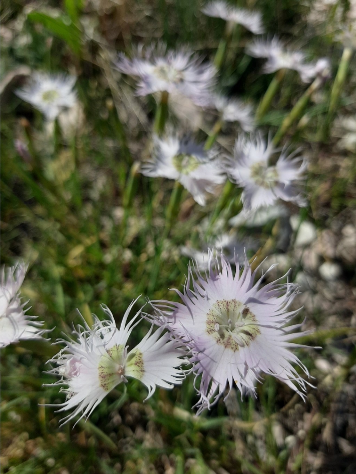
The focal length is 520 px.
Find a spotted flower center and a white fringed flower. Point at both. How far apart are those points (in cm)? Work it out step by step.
Spotted flower center: pixel (232, 324), depth ≈ 9.8 cm
White fringed flower: pixel (235, 330), depth ≈ 9.8 cm
Gap in the image plane ≈ 0.1 cm
Depth gap = 9.8 − 9.8 = 0.0 cm
Total distance = √(gap in the image plane² + depth gap²) = √(0.1² + 0.0²) = 0.1 cm
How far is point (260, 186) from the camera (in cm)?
13.0
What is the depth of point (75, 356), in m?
0.096
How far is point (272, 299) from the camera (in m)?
0.100
